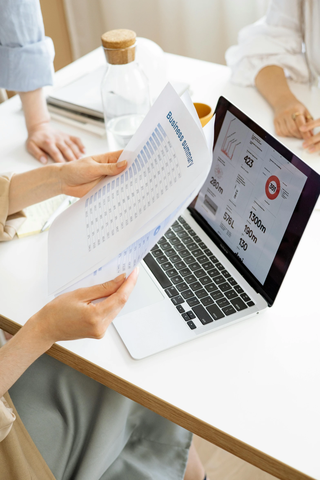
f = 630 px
If I'm looking through this camera, how far away is the paper page near 130,191?
Answer: 77.9 cm
If I'm looking through this camera, how far away is the glass bottle near 123,86?
Answer: 110.3 cm
If I'm looking through this camera, how far away is the laptop keyboard near 194,277?
Answer: 87.7 cm
If I'm looking through this camera, how far away is pixel 69,261?
Answer: 81.0 cm
If I'm looking through this camera, how far away is the keyboard key near 157,271?
Answer: 89.2 cm
If I'm looking through this camera, how far away is the cork stopper near 119,46?
Answer: 101.7 cm
Need depth of pixel 105,394 from the camera.
Answer: 90.2 cm
